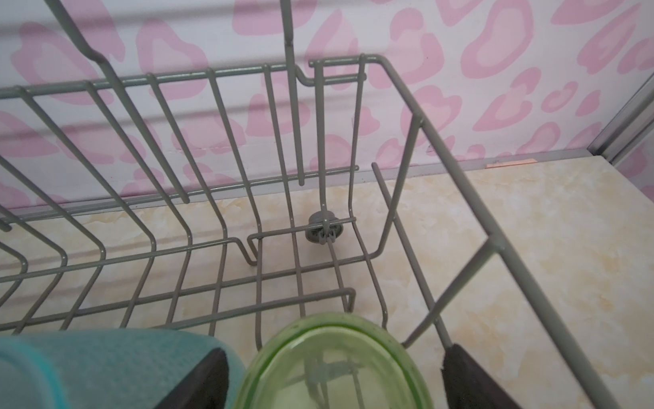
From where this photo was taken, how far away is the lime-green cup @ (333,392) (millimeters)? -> about 85 mm
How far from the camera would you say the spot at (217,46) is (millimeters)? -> about 236 mm
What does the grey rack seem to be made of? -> It seems to be made of metal wire, possibly with a grey coating.
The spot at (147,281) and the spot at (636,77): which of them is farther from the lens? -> the spot at (636,77)
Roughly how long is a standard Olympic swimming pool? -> 50 metres
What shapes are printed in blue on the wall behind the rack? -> The shapes on the wall are pink rather than blue, and they look like hearts and rounded blotches.
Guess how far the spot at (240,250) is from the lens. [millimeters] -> about 255 mm
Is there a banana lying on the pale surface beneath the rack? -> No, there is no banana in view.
